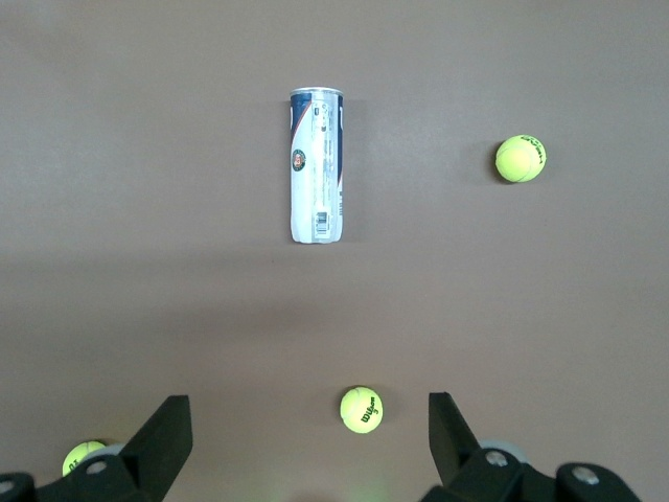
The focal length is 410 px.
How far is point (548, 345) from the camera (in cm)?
66.2
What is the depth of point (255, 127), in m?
0.610
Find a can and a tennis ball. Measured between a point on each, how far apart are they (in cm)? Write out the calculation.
Can: at (317, 107), depth ≈ 54.8 cm
Tennis ball: at (521, 154), depth ≈ 55.9 cm
Offset in the image plane ≈ 28.9 cm
Depth offset = 55.9 - 54.8 = 1.1 cm
Straight-line distance = √(offset in the image plane² + depth offset²) = √(28.9² + 1.1²) = 28.9 cm
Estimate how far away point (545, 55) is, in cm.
58.8
